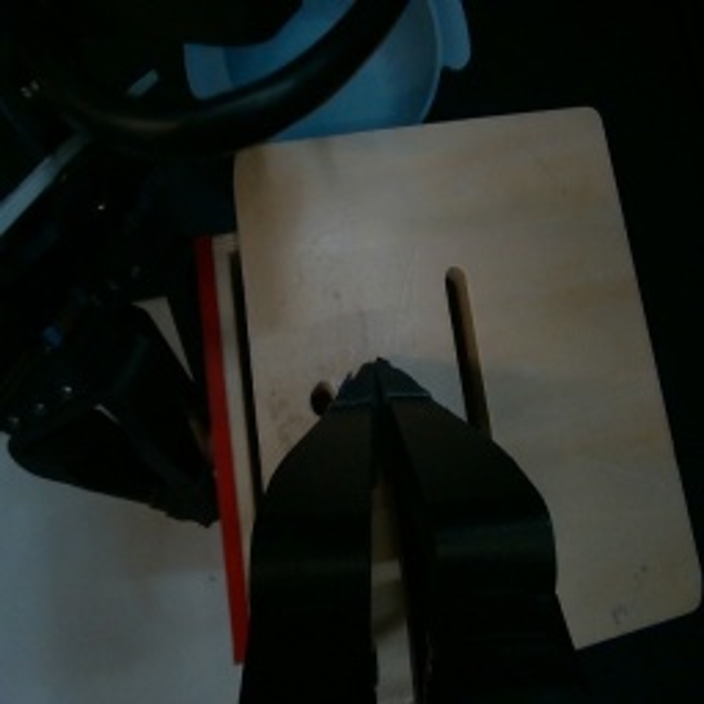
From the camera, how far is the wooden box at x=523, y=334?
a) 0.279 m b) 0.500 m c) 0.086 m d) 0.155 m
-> d) 0.155 m
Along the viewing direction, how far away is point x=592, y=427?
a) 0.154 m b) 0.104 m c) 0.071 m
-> a) 0.154 m
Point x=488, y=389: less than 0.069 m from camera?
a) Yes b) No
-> b) No
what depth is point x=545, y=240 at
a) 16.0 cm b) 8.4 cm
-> a) 16.0 cm
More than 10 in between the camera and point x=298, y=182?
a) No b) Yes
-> a) No
